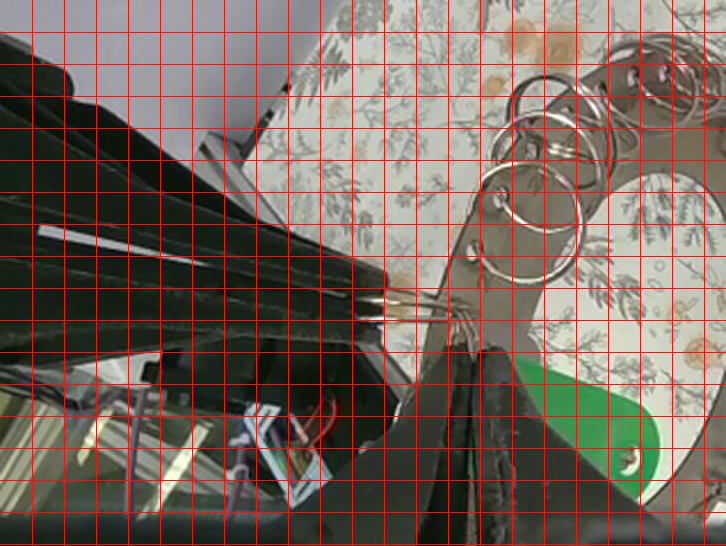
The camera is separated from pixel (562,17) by fifty-nine centimetres.
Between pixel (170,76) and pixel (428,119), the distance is twenty-eight centimetres.
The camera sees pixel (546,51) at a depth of fifty-nine centimetres.
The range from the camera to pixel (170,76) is eighty-two centimetres.
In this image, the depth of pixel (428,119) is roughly sixty-six centimetres.
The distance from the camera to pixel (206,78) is eighty-four centimetres.
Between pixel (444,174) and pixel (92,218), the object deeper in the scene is pixel (444,174).
